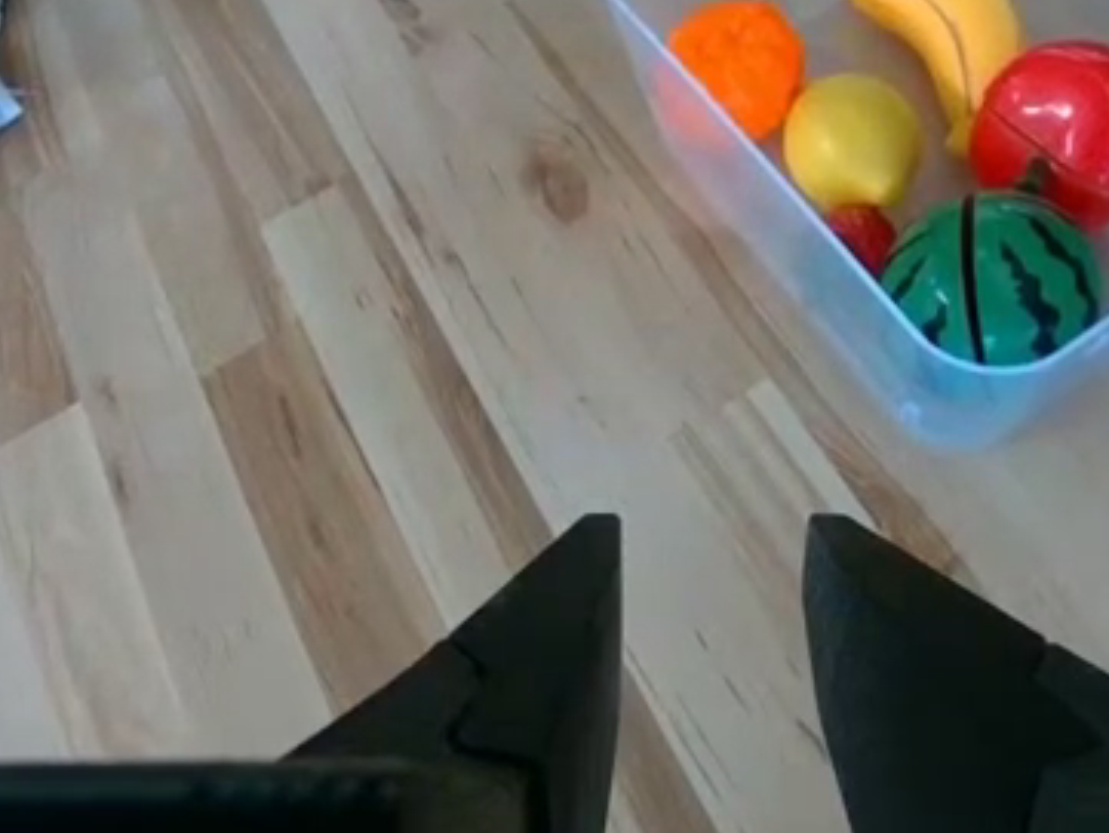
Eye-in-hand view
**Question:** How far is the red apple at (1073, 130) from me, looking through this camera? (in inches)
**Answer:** 11.7 in

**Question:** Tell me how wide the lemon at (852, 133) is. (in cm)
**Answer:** 4.6 cm

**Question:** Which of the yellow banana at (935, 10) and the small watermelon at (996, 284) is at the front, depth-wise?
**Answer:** the small watermelon

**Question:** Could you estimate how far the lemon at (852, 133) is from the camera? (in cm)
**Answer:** 31.3 cm

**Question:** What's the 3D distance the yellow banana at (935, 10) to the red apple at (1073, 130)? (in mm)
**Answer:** 67 mm

